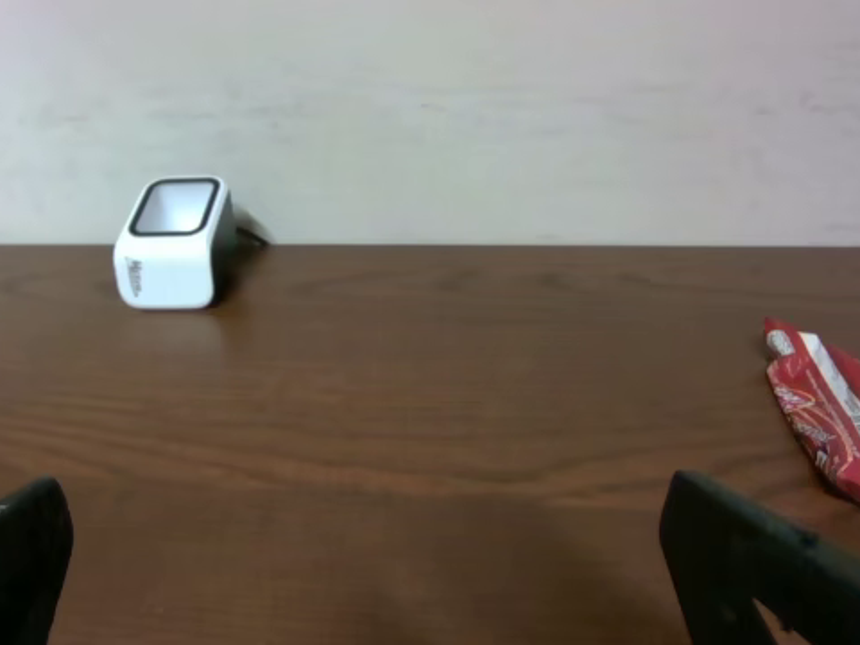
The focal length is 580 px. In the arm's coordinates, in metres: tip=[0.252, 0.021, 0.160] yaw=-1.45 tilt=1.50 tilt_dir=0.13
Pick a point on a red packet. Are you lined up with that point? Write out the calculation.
Red packet: at (842, 418)
Where the gripper would land, going straight down: below the picture
Error right in the picture ≈ 0.264 m
Error up in the picture ≈ 0.199 m
Picture right, in the arm's axes = (cos(yaw), sin(yaw)) = (cos(-1.45), sin(-1.45)) = (0.121, -0.993)
Picture up, in the arm's axes = (-sin(yaw), cos(yaw)) = (0.993, 0.121)
Move = error right × picture right + error up × picture up = 0.264 × (0.121, -0.993) + 0.199 × (0.993, 0.121) = (0.230, -0.238) m
Target = tip + move = (0.252, 0.021) + (0.230, -0.238) = (0.482, -0.217) m
Distance to move = √(0.230² + (-0.238)²) = 0.331 m
Lined up (within 0.02 m)? 0.331 ≥ 0.02, so no
